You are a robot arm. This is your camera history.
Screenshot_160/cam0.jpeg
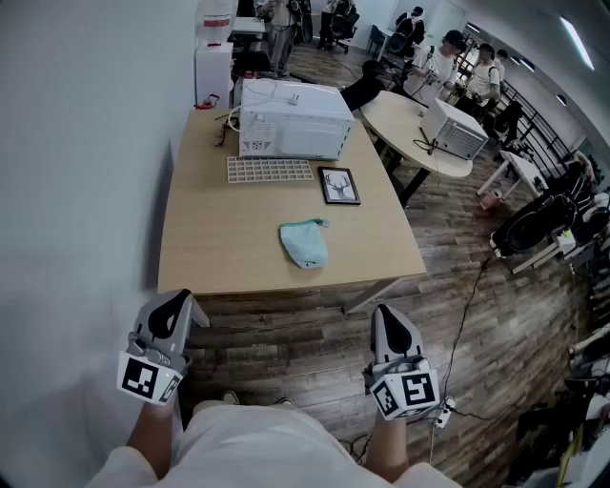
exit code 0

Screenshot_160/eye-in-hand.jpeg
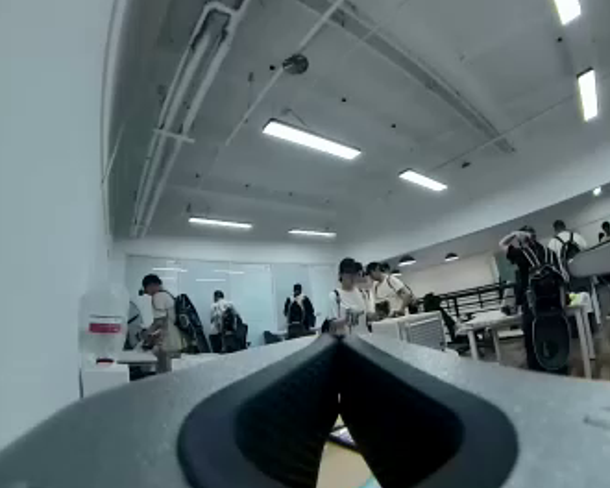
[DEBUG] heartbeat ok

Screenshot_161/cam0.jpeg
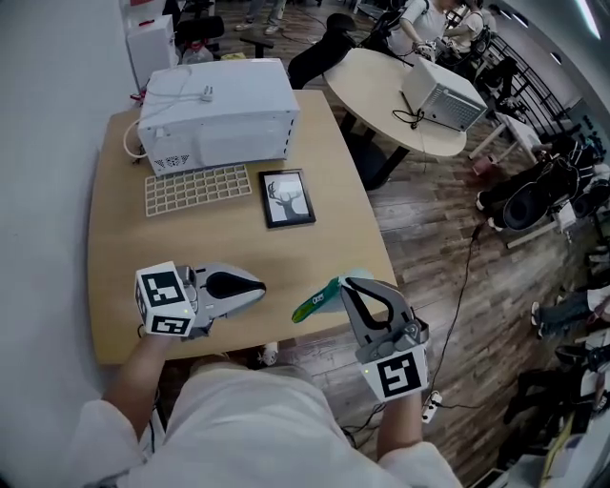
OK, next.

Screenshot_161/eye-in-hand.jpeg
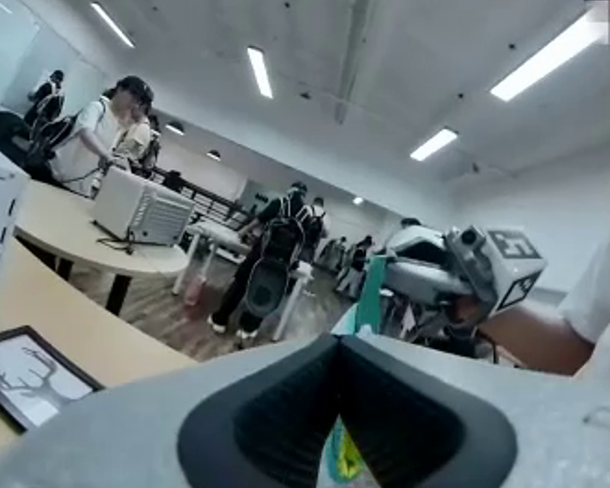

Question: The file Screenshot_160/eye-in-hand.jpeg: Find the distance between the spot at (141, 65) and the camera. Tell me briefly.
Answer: Close to 2.30 metres.

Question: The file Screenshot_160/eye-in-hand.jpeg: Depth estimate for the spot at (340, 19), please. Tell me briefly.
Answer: The spot at (340, 19) sits about 2.06 metres away.

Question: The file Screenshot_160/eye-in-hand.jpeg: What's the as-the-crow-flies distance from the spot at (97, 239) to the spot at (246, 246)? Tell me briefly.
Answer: Estimated: 4.03 metres.

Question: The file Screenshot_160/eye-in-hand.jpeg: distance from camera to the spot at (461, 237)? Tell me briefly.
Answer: About 5.11 metres.

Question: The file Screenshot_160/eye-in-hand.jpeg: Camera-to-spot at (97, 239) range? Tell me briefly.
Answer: Approximately 2.35 metres.

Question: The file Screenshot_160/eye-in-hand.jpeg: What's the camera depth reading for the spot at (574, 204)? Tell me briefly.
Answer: I'd estimate 3.72 metres.

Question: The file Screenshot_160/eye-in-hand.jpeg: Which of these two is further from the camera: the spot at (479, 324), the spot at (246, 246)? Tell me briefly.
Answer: The spot at (246, 246), by depth.

